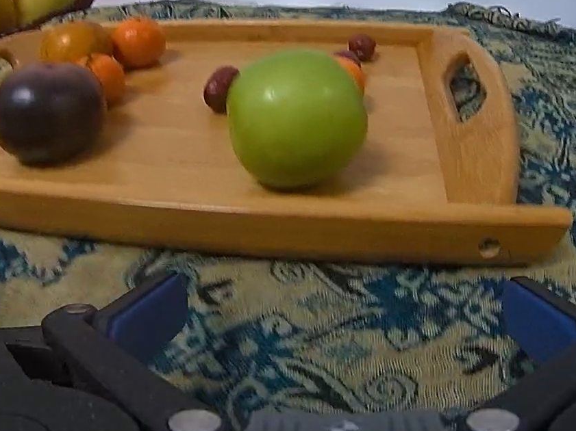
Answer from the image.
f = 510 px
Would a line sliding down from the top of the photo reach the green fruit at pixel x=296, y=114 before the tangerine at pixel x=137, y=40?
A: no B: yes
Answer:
A
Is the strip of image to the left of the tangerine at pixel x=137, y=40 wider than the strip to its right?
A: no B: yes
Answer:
A
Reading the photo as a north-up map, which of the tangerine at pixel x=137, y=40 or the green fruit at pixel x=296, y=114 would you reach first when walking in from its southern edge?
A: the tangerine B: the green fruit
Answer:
B
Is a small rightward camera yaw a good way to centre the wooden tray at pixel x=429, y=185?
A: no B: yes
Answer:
B
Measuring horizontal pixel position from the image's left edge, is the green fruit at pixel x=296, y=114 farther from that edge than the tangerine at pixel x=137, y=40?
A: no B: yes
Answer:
B
